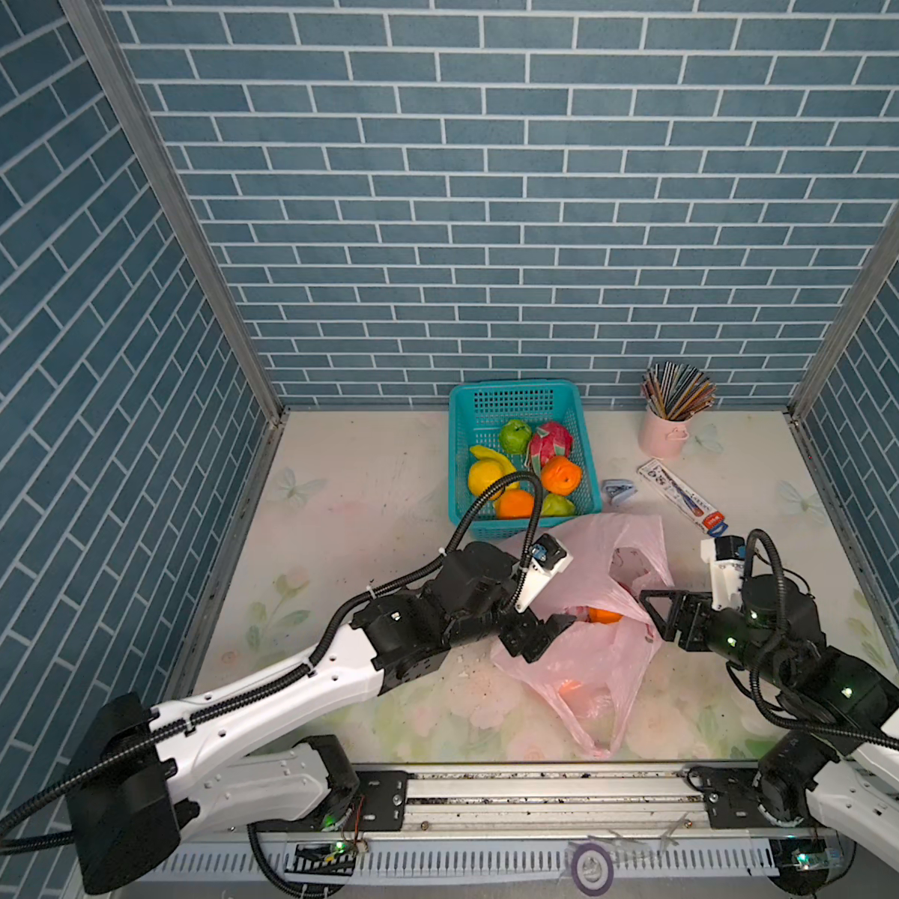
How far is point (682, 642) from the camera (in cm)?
66.4
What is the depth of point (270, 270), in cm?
101.1
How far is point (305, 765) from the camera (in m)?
0.625
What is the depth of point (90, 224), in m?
0.737
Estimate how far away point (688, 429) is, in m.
1.082
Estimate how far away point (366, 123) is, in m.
0.823
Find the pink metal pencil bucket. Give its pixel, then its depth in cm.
(661, 438), 110.1 cm
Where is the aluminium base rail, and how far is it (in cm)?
(492, 807), 75.9 cm
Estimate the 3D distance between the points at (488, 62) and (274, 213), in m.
0.427
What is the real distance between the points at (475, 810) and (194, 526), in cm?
66.8
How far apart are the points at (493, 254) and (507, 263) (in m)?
0.030
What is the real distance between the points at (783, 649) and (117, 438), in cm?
89.3
